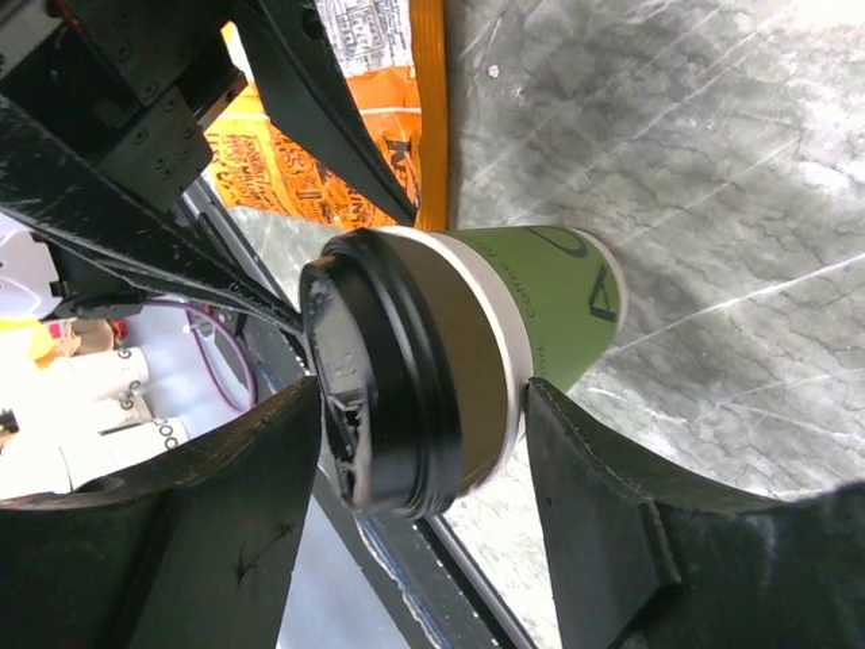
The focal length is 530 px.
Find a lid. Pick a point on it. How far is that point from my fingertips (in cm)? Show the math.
Where the fingertips would meet: at (423, 387), depth ~ 14.9 cm
Lid: at (380, 361), depth ~ 13.4 cm
Forward = object depth - fingertip depth = 13.4 - 14.9 = -1.5 cm
Right of the fingertips ~ -1.0 cm
Down from the fingertips ~ -0.8 cm
Total distance = sqrt(forward**2 + right**2 + down**2) = sqrt((-1.5)**2 + (-1.0)**2 + (-0.8)**2) = 2.0 cm
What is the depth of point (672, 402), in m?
0.224
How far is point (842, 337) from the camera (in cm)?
17.5
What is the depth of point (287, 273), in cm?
44.1
